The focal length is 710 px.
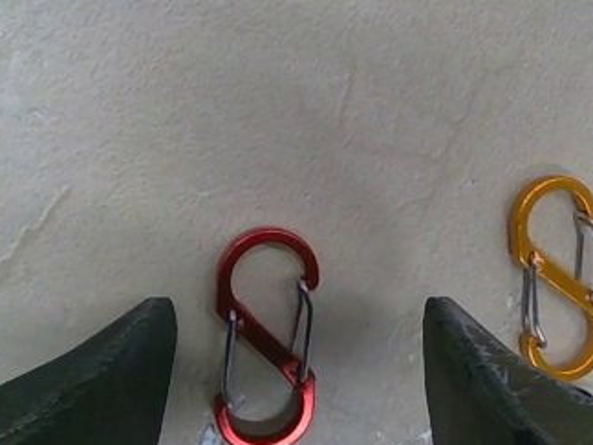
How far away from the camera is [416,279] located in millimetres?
166

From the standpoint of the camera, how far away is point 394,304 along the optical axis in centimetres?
16.6

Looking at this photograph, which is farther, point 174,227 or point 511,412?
point 174,227

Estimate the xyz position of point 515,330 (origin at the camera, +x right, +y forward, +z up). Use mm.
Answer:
(54, 174, -27)

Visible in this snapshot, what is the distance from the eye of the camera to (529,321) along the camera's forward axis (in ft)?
0.563

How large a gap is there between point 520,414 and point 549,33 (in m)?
0.108

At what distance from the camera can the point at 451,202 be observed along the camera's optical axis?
16.5 centimetres

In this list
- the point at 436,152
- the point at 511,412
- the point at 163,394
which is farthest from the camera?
the point at 436,152

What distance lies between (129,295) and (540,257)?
0.095 m

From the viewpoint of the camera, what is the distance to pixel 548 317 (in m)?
0.174

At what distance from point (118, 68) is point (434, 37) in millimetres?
69

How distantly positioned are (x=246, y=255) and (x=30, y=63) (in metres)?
0.059

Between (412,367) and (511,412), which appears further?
(412,367)

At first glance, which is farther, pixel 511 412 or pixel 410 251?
pixel 410 251

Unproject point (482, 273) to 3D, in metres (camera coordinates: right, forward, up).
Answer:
(0.045, 0.169, -0.012)

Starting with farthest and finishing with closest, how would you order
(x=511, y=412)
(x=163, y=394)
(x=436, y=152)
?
1. (x=436, y=152)
2. (x=163, y=394)
3. (x=511, y=412)

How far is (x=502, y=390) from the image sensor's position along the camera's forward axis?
0.305 feet

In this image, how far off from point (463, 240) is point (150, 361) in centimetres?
7.8

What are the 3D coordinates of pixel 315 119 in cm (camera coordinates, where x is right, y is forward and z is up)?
(0.4, 15.5, 2.2)

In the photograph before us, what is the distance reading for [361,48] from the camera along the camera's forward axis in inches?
6.07

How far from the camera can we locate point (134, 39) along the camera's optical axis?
0.474ft

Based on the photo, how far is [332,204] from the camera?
0.159m
